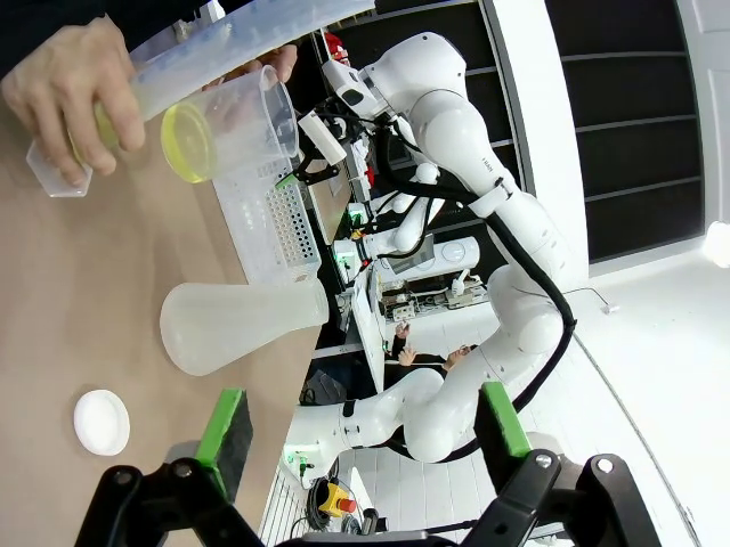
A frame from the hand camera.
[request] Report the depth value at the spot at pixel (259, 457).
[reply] 0.52 m
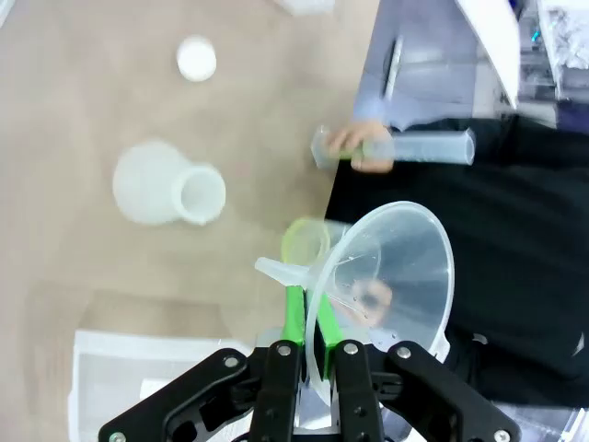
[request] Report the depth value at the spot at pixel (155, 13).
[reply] 0.35 m
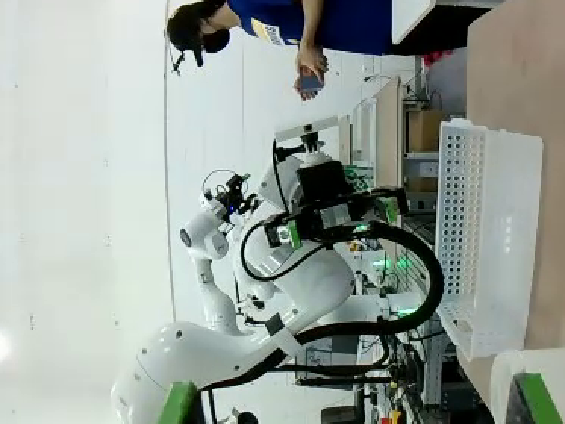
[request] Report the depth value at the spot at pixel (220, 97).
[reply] 4.04 m
